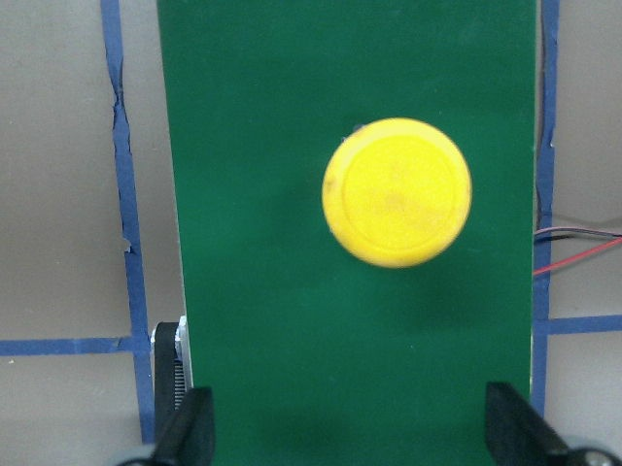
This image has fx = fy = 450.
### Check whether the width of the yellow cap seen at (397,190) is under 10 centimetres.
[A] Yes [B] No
[A] Yes

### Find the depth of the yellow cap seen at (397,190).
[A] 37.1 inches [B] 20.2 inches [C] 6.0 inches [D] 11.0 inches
[C] 6.0 inches

